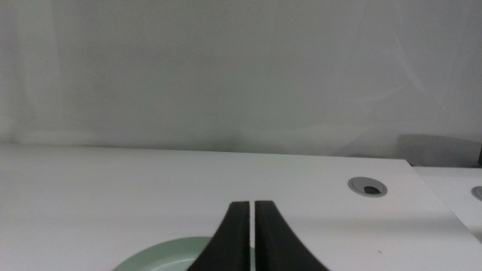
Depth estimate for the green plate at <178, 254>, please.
358 mm
